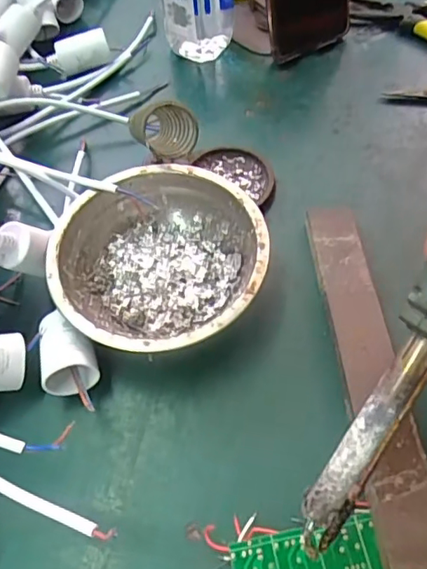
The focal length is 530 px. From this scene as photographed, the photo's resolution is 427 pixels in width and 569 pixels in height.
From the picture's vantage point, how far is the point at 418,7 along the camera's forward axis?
42.8 centimetres

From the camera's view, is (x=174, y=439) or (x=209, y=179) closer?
(x=174, y=439)

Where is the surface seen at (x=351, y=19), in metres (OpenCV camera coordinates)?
(0.121, -0.232, 0.445)

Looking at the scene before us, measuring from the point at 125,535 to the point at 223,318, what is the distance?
11.9cm

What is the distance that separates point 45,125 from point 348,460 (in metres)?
0.327

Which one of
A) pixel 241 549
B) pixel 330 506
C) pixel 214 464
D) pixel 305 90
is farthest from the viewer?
pixel 305 90

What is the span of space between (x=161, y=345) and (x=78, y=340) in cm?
4.9

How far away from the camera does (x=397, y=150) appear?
15.21 inches

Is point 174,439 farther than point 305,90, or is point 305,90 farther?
point 305,90

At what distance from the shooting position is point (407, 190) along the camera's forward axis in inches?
14.38

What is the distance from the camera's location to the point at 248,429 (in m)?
0.302

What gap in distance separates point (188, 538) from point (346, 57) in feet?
1.228

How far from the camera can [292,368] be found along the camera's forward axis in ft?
1.027

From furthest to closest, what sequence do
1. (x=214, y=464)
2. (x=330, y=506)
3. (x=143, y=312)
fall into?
(x=143, y=312), (x=214, y=464), (x=330, y=506)

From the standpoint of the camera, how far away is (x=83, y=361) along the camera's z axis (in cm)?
29.0

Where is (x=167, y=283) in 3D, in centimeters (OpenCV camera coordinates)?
(-2.8, -0.2, 32.8)

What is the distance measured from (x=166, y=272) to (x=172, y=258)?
1.3cm

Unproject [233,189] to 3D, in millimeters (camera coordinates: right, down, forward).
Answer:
(13, -61, 332)

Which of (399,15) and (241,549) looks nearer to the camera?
(241,549)

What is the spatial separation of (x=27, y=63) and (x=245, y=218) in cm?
26.0

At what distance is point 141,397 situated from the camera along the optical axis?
12.19 inches

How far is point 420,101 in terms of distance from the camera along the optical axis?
1.309 feet

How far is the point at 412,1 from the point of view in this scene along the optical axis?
0.440 m
